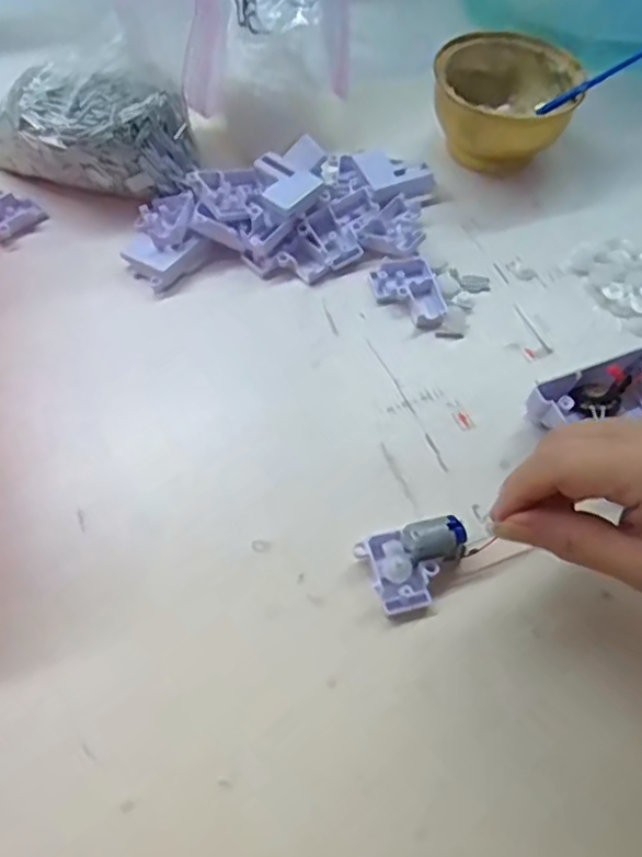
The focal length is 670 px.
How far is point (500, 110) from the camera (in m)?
0.442
